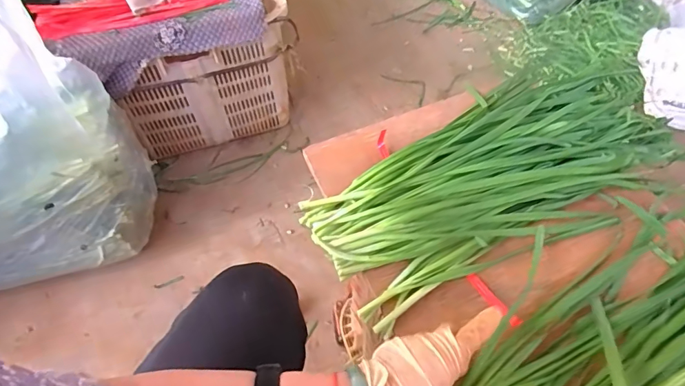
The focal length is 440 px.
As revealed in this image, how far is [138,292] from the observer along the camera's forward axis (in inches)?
37.35

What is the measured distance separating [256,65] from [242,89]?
78mm

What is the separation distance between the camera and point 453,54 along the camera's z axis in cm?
137.5

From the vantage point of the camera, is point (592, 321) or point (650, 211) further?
point (650, 211)

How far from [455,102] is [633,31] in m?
0.94

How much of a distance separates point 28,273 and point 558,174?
38.32 inches

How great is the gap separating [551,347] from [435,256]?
15.4cm

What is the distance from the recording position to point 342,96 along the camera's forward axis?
1352 millimetres

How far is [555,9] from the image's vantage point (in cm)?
137.2

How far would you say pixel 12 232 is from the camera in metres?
0.80

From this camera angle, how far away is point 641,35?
4.066ft

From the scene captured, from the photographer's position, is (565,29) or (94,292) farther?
(565,29)

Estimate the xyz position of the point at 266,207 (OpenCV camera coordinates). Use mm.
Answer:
(-183, 35, 1066)

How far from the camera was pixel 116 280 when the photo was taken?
96.2 centimetres

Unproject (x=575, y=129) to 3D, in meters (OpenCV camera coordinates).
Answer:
(0.331, -0.089, 0.606)

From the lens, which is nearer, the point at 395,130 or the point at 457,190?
the point at 457,190

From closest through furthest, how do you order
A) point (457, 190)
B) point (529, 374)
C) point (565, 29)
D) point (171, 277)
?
point (529, 374) < point (457, 190) < point (171, 277) < point (565, 29)

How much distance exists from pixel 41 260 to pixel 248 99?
54.9 cm

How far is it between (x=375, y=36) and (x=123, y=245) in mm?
1010

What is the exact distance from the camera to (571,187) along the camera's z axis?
0.54 m

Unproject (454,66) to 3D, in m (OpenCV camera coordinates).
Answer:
(0.353, -0.398, 1.351)

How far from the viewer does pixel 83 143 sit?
79.9 cm

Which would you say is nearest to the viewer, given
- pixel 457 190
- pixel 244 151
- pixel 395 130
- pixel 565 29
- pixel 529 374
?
pixel 529 374
